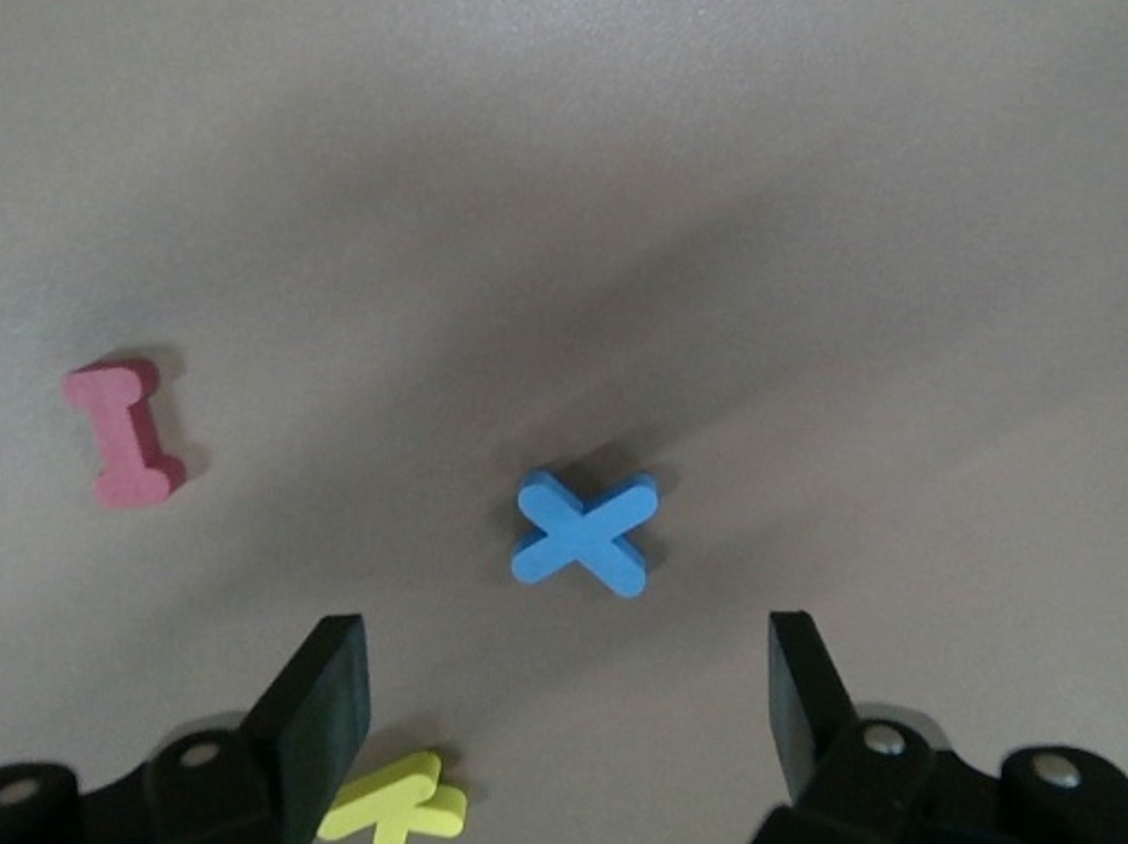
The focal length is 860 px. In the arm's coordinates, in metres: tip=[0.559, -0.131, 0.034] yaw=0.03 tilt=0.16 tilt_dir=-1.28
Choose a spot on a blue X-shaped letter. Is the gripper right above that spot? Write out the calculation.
Blue X-shaped letter: at (583, 534)
Spot straight below the gripper: (570, 552)
Offset right in the picture ~ 0.003 m
Offset up in the picture ~ 0.004 m
Picture right, in the arm's axes = (cos(yaw), sin(yaw)) = (cos(0.03), sin(0.03)) = (1.000, 0.030)
Picture up, in the arm's axes = (-sin(yaw), cos(yaw)) = (-0.030, 1.000)
Move = offset right * picture right + offset up * picture up = 0.003 * (1.000, 0.030) + 0.004 * (-0.030, 1.000) = (0.003, 0.004) m
Target = tip + move = (0.559, -0.131) + (0.003, 0.004) = (0.562, -0.127) m
Distance to move = sqrt(0.003**2 + 0.004**2) = 0.005 m
Lined up (within 0.02 m)? 0.005 < 0.02, so yes
